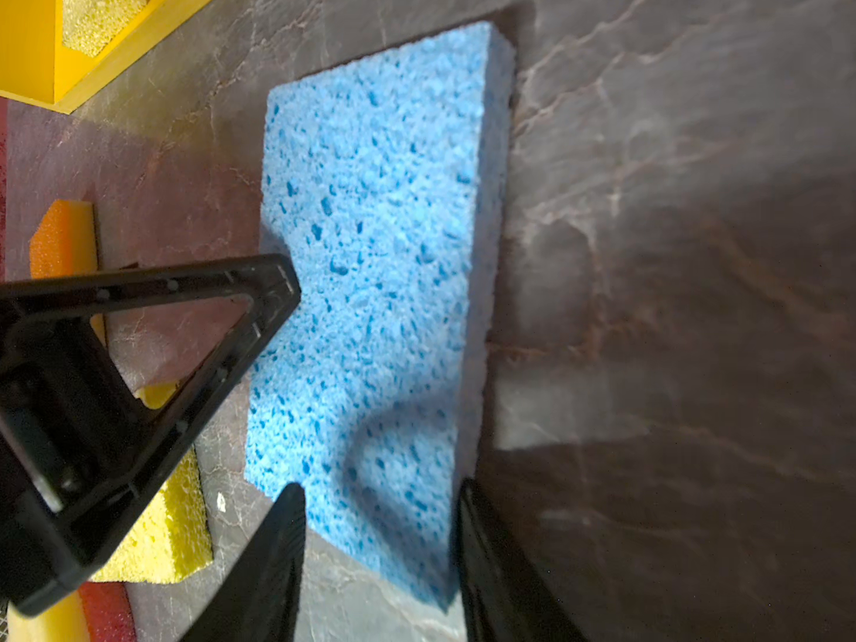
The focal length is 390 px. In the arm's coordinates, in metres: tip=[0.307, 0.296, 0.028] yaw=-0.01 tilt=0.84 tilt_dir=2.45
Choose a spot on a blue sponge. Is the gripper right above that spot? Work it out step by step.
Blue sponge: pixel (387, 135)
Going straight down, the gripper lands at: (382, 503)
Error right in the picture ≈ 0.002 m
Error up in the picture ≈ 0.084 m
Picture right, in the arm's axes = (cos(yaw), sin(yaw)) = (cos(-0.01), sin(-0.01)) = (1.000, -0.010)
Picture up, in the arm's axes = (-sin(yaw), cos(yaw)) = (0.010, 1.000)
Move = error right × picture right + error up × picture up = 0.002 × (1.000, -0.010) + 0.084 × (0.010, 1.000) = (0.003, 0.084) m
Goal = tip + move = (0.307, 0.296) + (0.003, 0.084) = (0.310, 0.380) m
Length of the move = √(0.003² + 0.084²) = 0.084 m
Lined up (within 0.02 m)? 0.084 ≥ 0.02, so no
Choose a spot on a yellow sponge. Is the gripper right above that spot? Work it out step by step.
Yellow sponge: pixel (164, 550)
Going straight down, the gripper lands at: (382, 503)
Error right in the picture ≈ -0.110 m
Error up in the picture ≈ -0.051 m
Picture right, in the arm's axes = (cos(yaw), sin(yaw)) = (cos(-0.01), sin(-0.01)) = (1.000, -0.010)
Picture up, in the arm's axes = (-sin(yaw), cos(yaw)) = (0.010, 1.000)
Move = error right × picture right + error up × picture up = -0.110 × (1.000, -0.010) + (-0.051) × (0.010, 1.000) = (-0.111, -0.050) m
Goal = tip + move = (0.307, 0.296) + (-0.111, -0.050) = (0.196, 0.246) m
Length of the move = √((-0.111)² + (-0.050)²) = 0.122 m
Lined up (within 0.02 m)? 0.122 ≥ 0.02, so no
